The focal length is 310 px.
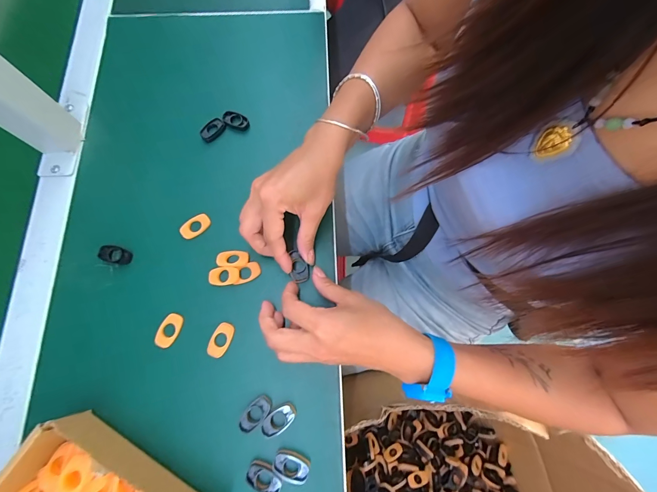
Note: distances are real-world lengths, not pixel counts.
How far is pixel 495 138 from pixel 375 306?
161 mm

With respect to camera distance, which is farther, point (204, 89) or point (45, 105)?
point (204, 89)

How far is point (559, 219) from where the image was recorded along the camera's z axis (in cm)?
19.2

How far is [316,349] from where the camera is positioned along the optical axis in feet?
0.856

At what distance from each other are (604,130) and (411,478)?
545mm

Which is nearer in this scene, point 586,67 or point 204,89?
point 586,67

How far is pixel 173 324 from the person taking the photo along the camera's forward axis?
310 millimetres

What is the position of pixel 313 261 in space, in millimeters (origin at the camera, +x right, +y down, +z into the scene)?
(-15, 16, 321)

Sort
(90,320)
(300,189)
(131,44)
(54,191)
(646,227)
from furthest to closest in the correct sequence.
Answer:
(131,44) → (54,191) → (90,320) → (300,189) → (646,227)

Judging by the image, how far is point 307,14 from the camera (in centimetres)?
42.2

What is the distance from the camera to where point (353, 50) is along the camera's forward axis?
0.672 meters

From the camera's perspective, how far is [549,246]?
0.201 m

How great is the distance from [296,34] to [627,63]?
0.396 meters

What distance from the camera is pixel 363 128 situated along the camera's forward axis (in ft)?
1.074

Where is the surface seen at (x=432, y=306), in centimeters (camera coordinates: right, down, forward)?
(15.3, 8.9, 45.1)

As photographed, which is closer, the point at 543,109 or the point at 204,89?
the point at 543,109

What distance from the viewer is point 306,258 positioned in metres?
0.318

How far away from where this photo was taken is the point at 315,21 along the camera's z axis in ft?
1.397

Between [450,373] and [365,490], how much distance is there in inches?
14.73

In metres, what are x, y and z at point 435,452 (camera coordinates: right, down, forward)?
(0.181, 0.352, 0.524)

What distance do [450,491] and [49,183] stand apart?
715 mm

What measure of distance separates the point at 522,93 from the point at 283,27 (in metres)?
0.370

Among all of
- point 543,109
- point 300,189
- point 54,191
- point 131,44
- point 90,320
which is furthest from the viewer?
point 131,44
